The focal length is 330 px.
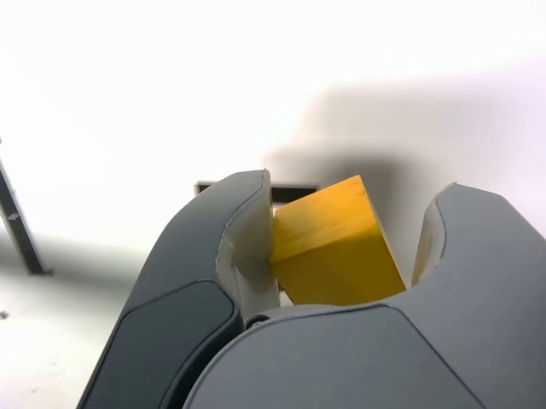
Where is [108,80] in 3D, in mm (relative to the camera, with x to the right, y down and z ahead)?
(-117, -90, 239)

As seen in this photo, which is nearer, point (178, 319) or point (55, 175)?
point (178, 319)

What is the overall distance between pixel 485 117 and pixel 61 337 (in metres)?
0.464

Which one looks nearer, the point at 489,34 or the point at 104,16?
the point at 489,34

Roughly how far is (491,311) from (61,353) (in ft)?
1.529

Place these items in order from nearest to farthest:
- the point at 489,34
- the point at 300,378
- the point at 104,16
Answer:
the point at 300,378 < the point at 489,34 < the point at 104,16

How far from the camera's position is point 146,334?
66 millimetres

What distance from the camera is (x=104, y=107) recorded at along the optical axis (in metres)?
0.249

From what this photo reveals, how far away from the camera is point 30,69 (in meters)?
0.242

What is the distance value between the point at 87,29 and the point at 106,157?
9.2 cm

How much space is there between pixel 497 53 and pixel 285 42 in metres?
0.131

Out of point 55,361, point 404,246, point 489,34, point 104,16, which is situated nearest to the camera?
point 489,34

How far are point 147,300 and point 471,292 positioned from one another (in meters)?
0.066

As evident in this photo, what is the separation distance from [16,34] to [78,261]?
0.196m

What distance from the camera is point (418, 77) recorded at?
0.214 metres

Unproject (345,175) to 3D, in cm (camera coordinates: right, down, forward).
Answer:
(5.7, -2.2, 25.0)

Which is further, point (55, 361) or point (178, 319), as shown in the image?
point (55, 361)

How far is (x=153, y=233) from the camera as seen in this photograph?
0.968 feet

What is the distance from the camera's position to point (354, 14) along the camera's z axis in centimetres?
20.2

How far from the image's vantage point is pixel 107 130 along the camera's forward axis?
257mm

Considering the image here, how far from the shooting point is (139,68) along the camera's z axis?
233 mm

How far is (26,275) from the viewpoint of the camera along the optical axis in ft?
1.113

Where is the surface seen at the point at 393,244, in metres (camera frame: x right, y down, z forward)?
(0.101, 0.033, 0.271)
